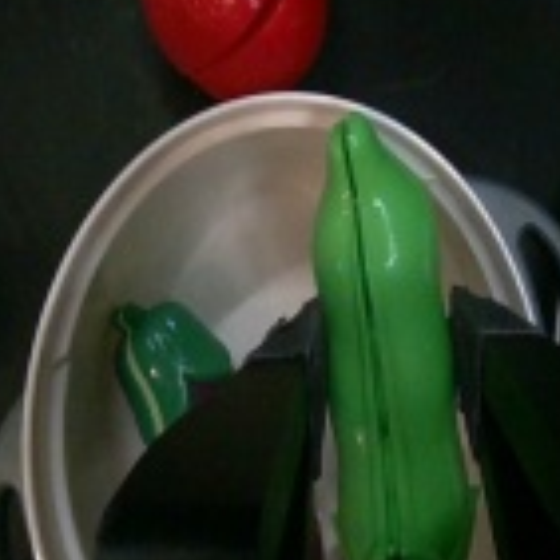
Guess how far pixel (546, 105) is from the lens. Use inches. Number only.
7.6

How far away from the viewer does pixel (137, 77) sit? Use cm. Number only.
20.2

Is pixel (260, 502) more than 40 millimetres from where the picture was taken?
yep

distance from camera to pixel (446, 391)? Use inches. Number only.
4.9

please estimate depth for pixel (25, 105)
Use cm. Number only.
20.5

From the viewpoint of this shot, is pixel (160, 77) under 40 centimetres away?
yep

